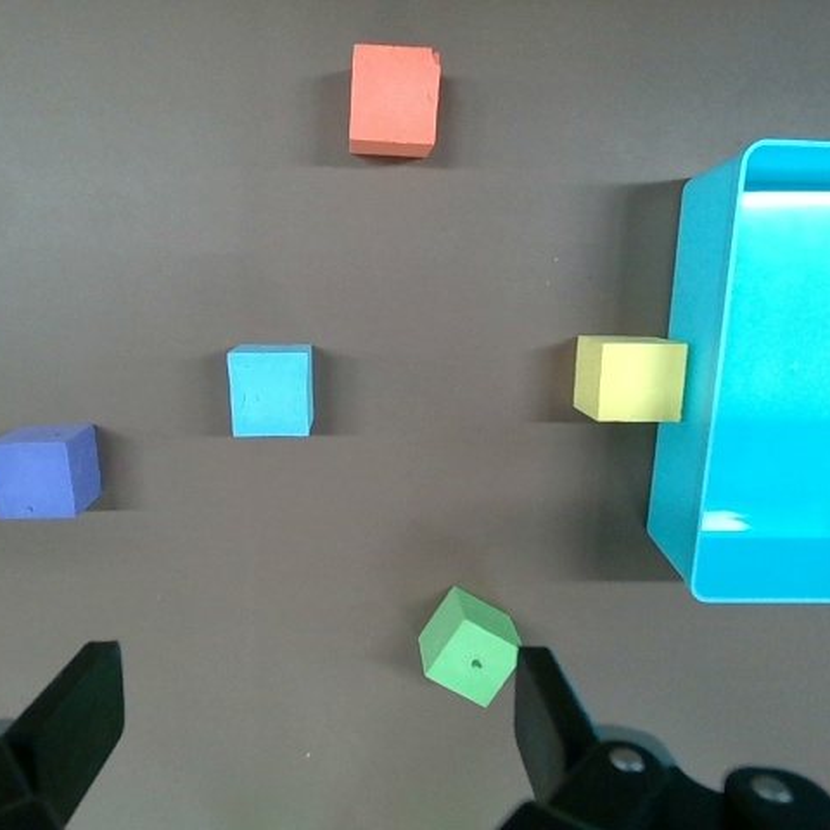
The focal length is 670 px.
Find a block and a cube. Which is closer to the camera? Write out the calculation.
Block: pixel (396, 78), depth ≈ 44.8 cm
Cube: pixel (44, 467), depth ≈ 50.1 cm
Depths: 44.8 < 50.1
Closer: block
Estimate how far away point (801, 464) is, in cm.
57.8
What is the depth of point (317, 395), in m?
0.55
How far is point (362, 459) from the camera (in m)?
0.57
